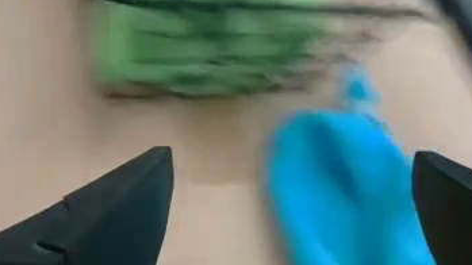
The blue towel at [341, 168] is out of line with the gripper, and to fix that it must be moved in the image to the left.
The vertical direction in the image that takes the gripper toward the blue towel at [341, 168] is down.
